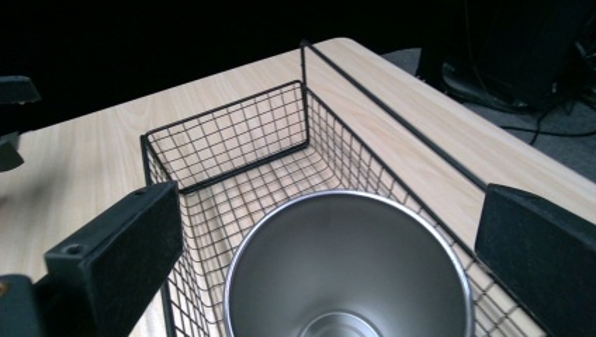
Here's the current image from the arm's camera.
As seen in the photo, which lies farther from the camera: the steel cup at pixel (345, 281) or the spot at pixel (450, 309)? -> steel cup at pixel (345, 281)
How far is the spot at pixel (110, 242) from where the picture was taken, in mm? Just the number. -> 58
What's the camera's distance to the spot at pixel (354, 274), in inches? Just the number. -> 7.0
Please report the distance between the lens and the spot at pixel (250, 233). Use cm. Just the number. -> 12.6
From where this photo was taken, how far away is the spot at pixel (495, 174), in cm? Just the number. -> 28.0
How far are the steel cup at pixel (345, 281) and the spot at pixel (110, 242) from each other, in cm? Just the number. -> 15.2
